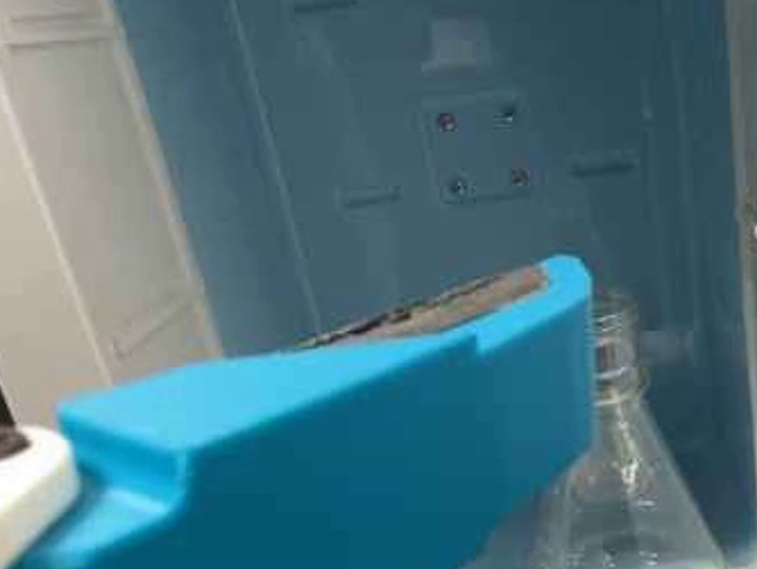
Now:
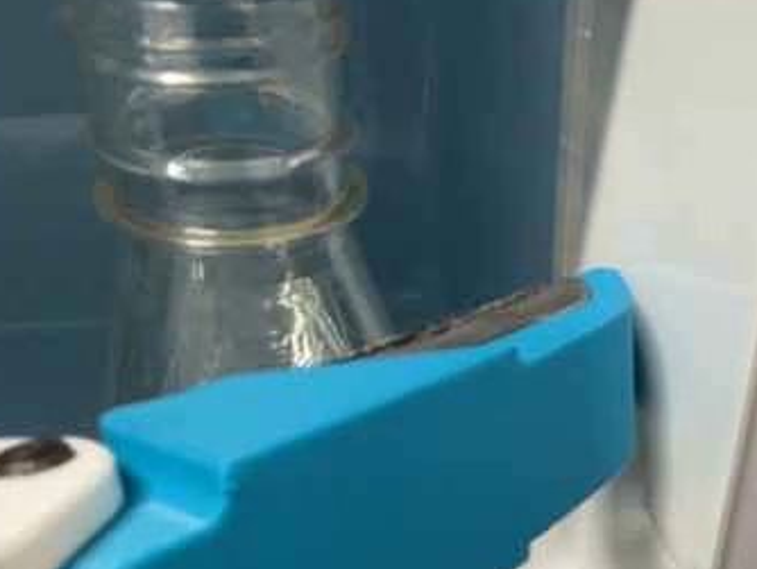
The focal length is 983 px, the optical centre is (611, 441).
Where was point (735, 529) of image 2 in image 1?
out of view
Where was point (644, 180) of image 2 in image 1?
out of view
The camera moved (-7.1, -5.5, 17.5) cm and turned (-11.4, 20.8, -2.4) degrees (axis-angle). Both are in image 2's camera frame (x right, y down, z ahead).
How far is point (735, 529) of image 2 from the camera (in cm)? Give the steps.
Same point in image 1: out of view, so can't triangulate
Estimated depth ≈ 15.8 cm
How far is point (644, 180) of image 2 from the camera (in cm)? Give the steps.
Same point in image 1: out of view, so can't triangulate
Estimated depth ≈ 16.0 cm
